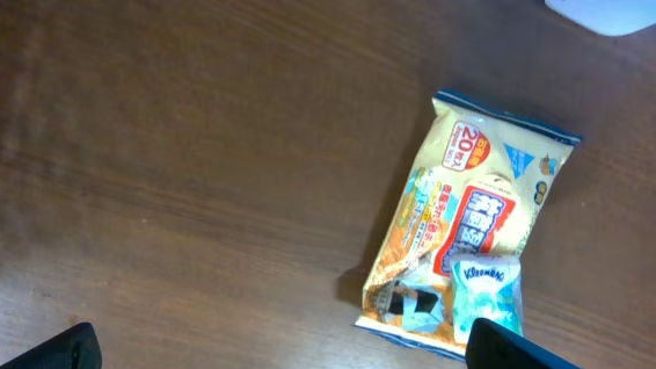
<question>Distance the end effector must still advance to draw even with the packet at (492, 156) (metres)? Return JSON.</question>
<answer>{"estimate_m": 0.234}</answer>
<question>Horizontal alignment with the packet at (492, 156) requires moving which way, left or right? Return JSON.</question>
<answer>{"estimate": "right"}</answer>
